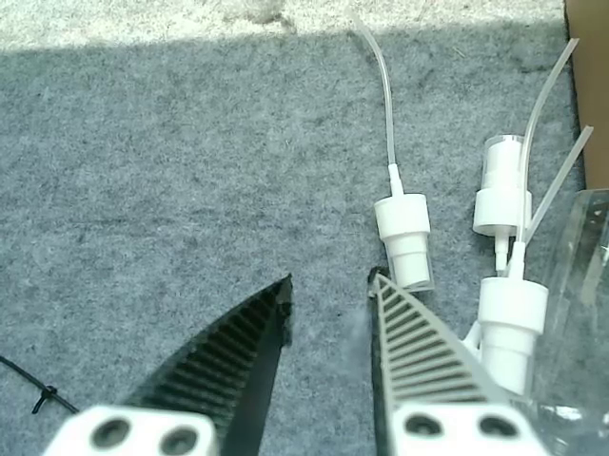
In this picture, how far from the camera is the spot at pixel 411,51? Measure in inches. Tell me briefly.
Roughly 8.6 inches.
I'm wondering how far the spot at pixel 411,51 is from the spot at pixel 256,52. Measure in inches. Tell me briefly.
About 3.2 inches.
I'd like the distance from the camera to the spot at pixel 390,157. Measure in inches. Tell me briefly.
That's 8.2 inches.
Next: the spot at pixel 256,52 or the spot at pixel 559,135, which is closer to the camera? Tell me briefly.
It looks like the spot at pixel 559,135 is nearer.
What's the camera depth reading for the spot at pixel 15,181? Measure in inches. Tell me briefly.
9.4 inches or so.
